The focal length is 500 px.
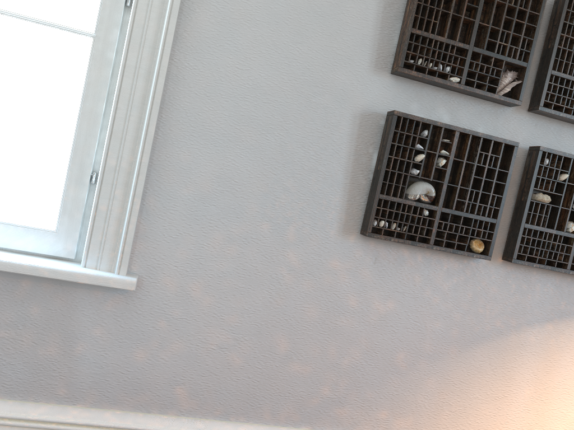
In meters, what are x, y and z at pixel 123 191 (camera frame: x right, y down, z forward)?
(-0.48, -0.06, 1.47)

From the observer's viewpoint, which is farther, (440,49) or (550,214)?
(550,214)

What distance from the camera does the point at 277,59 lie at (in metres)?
1.57

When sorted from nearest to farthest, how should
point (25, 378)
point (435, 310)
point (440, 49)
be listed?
point (25, 378) → point (440, 49) → point (435, 310)

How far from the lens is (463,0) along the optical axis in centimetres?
163

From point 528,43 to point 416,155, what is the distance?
557 millimetres

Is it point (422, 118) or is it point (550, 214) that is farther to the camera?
point (550, 214)

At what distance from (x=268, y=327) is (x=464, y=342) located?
717mm

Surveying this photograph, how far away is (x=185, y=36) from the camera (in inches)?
59.2

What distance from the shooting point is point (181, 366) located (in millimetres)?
1557

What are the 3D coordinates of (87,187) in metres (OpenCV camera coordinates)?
(-0.60, -0.07, 1.50)

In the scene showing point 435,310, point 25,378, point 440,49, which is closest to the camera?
point 25,378

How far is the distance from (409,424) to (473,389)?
27 cm

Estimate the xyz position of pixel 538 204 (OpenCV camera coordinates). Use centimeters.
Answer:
(88, -3, 173)

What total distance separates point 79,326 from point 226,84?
856 mm

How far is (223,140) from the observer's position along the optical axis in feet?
5.07

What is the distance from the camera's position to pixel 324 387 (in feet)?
5.46

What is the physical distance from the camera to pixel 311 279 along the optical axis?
1.63 meters

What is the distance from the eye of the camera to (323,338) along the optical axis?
1655 millimetres

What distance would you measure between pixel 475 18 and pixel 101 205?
133 cm

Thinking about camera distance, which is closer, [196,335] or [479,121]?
[196,335]

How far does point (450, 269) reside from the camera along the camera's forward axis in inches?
68.6

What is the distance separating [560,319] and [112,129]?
1.71 metres
